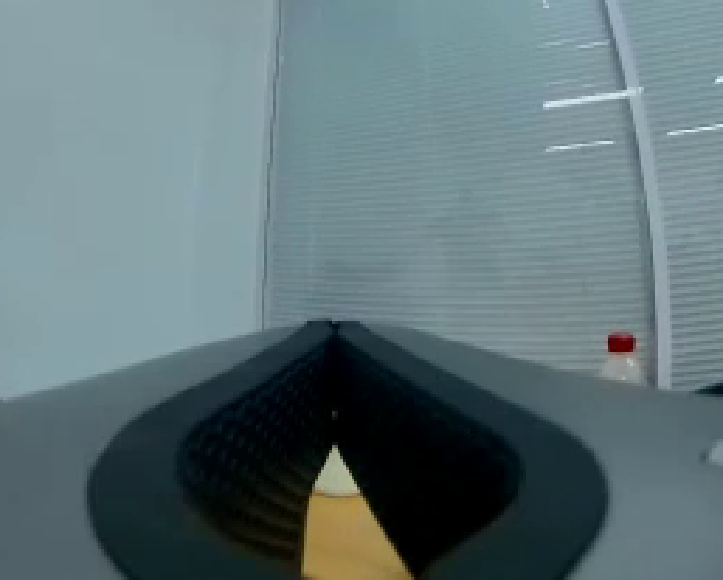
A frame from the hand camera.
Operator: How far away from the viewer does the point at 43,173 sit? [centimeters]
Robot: 86.1 cm
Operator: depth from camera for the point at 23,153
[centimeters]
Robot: 80.1 cm
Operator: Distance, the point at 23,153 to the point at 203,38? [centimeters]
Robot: 78.8 cm
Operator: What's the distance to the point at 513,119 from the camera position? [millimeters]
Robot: 990 mm
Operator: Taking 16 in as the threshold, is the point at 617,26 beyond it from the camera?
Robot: Yes
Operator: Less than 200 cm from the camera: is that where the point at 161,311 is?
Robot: Yes
